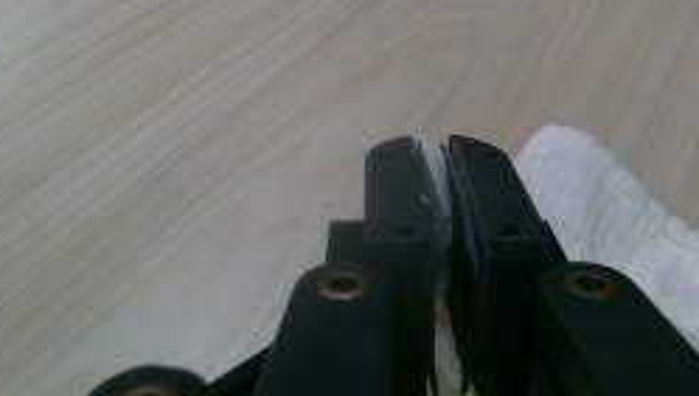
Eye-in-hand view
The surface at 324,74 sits 11 in from the camera.
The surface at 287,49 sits 11 in from the camera.
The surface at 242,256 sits 9 in from the camera.
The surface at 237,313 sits 8 in from the camera.
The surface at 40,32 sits 10 in from the camera.
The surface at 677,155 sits 12 in from the camera.
